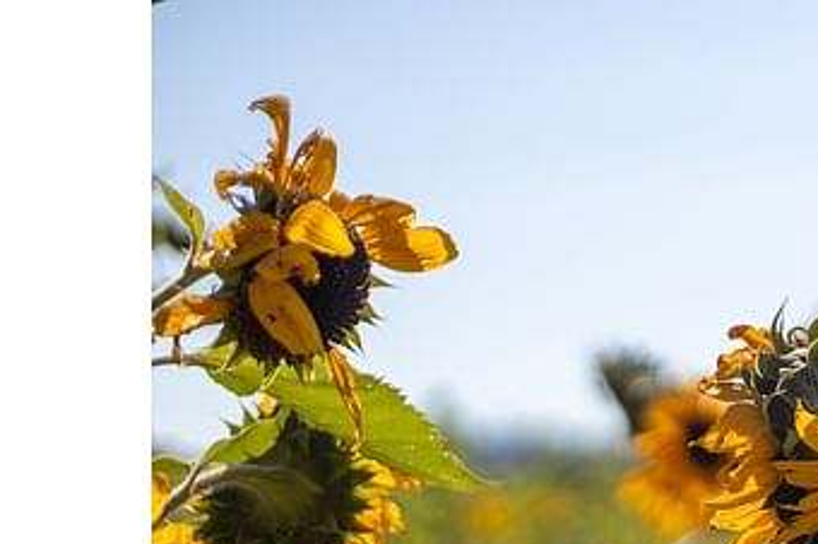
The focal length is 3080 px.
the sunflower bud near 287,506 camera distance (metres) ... 1.53
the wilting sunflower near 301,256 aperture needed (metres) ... 0.11
